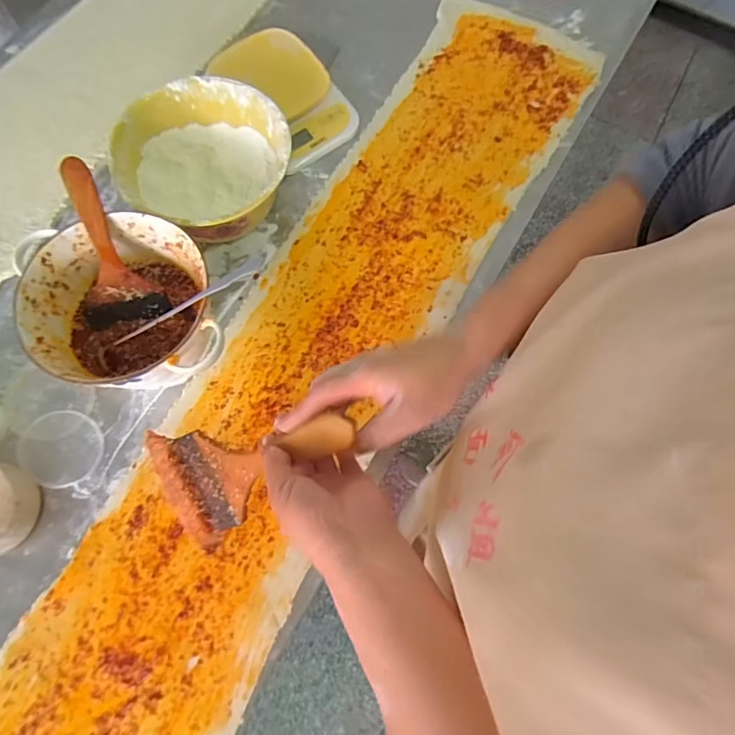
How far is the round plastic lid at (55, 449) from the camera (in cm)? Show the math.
Edges: (15, 449), (104, 449)
Actual size: about 9.8 cm
Size in pixels = 104 - 15 = 89 px
Focal length: about 490 px
Distance = focal length * actual size / size in pixels = 490 * 9.8 / 89 = 54.0 cm
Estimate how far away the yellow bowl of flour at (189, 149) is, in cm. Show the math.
Edges: (109, 156), (290, 156)
Actual size: about 22.2 cm
Size in pixels = 290 - 109 = 181 px
Distance = focal length * actual size / size in pixels = 490 * 22.2 / 181 = 60.1 cm
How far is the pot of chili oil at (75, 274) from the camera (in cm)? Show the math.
Edges: (16, 327), (220, 327)
Actual size: about 22.9 cm
Size in pixels = 220 - 16 = 204 px
Distance = focal length * actual size / size in pixels = 490 * 22.9 / 204 = 55.0 cm
